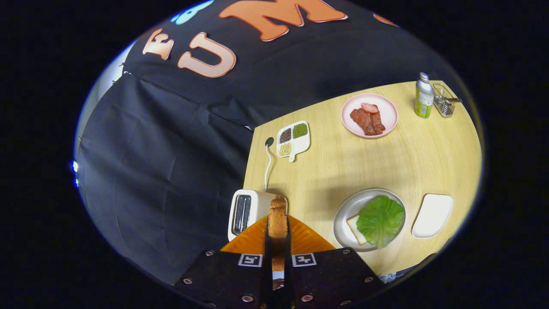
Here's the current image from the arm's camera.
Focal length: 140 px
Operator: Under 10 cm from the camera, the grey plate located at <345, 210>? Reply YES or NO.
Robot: NO.
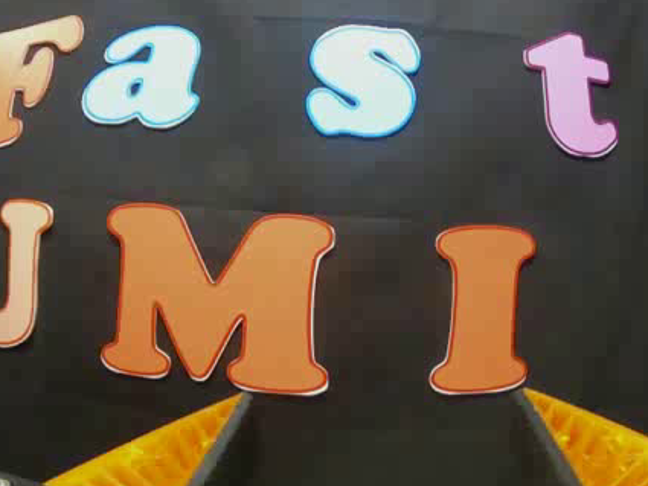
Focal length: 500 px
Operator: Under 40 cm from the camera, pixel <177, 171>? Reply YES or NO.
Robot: NO.
